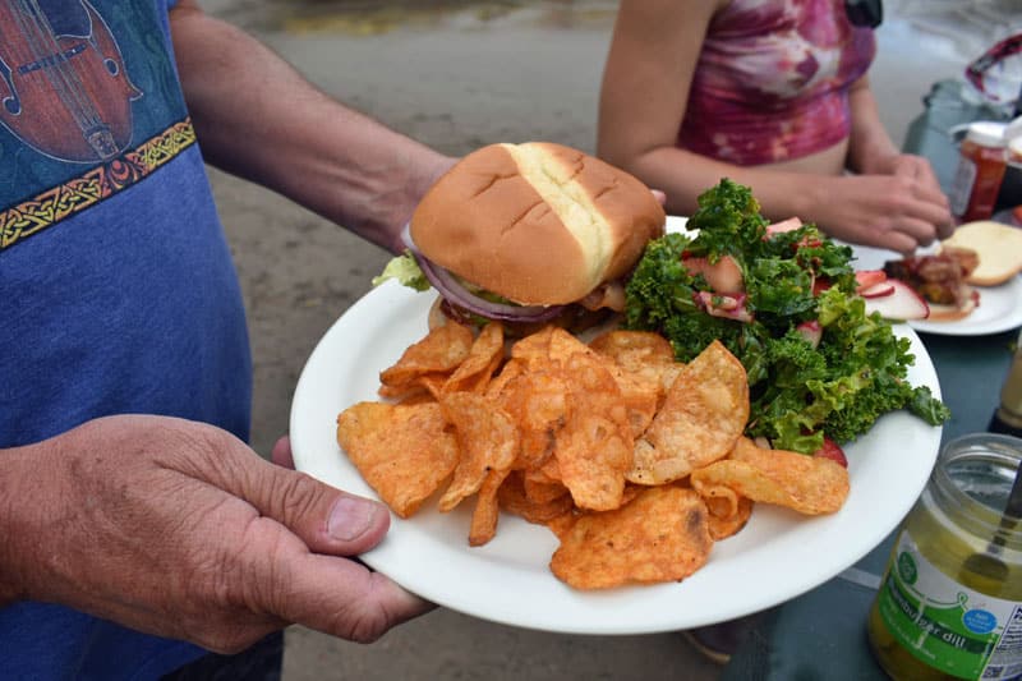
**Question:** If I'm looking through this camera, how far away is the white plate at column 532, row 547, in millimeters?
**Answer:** The white plate at column 532, row 547 sits about 386mm away.

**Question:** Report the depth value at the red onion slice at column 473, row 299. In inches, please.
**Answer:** Looks like 18.5in.

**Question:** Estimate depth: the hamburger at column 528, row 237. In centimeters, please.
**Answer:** The camera is 44.8cm from the hamburger at column 528, row 237.

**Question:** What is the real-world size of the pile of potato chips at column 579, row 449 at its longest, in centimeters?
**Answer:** Best guess, 19.4cm.

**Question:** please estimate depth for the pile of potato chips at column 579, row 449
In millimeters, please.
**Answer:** Around 384mm.

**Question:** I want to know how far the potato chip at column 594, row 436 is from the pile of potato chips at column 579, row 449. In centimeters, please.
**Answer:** I get 0.9cm.

